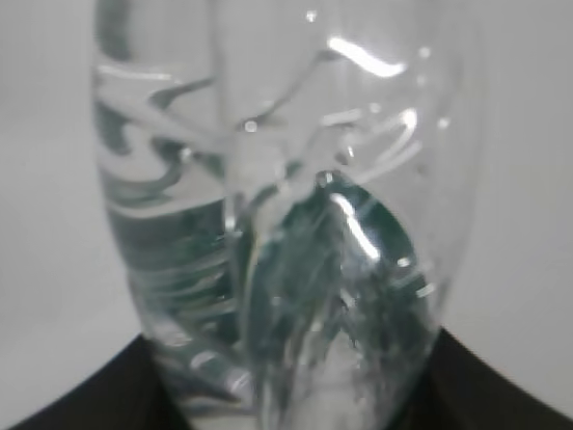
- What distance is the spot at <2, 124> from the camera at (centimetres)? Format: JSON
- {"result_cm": 23.4}
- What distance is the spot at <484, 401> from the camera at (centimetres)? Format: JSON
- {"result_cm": 7.2}
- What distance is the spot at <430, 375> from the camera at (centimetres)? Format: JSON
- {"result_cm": 8.0}
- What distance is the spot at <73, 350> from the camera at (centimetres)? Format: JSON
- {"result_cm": 29.1}
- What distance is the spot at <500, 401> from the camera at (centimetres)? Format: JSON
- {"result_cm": 7.2}
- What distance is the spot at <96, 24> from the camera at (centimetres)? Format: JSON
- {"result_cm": 29.0}
